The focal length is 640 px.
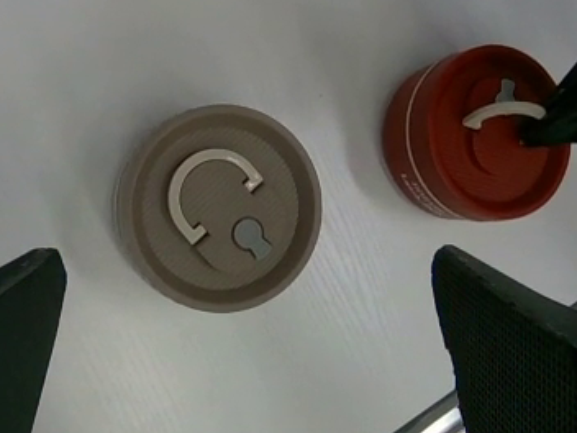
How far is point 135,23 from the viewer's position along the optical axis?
395mm

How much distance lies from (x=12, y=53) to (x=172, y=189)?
135 millimetres

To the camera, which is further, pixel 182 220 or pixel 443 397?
pixel 443 397

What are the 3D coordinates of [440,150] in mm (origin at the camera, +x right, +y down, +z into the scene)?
(95, -42, 413)

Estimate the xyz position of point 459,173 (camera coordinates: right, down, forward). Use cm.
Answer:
(10.9, -2.8, 41.7)

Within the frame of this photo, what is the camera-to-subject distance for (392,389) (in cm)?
46.3

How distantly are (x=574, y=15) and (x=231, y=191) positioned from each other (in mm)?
353

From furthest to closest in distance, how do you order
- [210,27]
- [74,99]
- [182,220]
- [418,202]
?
1. [418,202]
2. [210,27]
3. [74,99]
4. [182,220]

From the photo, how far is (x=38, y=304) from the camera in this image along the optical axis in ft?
0.427

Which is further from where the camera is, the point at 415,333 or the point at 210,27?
the point at 415,333

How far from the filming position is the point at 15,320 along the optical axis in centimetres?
11.8

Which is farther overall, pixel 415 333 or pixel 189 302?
pixel 415 333

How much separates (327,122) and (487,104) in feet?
0.345

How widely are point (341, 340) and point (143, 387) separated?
0.138 meters

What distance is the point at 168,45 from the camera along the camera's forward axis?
403mm

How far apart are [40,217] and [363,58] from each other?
0.246 meters

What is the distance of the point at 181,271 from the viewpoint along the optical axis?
1.140 ft

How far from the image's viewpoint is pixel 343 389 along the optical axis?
0.448 m

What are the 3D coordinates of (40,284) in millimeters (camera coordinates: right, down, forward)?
(-52, 14, 131)

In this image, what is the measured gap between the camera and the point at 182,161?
0.344 m

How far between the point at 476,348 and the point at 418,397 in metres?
0.366

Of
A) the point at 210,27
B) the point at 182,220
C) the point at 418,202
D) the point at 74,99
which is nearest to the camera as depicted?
the point at 182,220

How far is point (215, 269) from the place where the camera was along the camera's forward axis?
354 mm
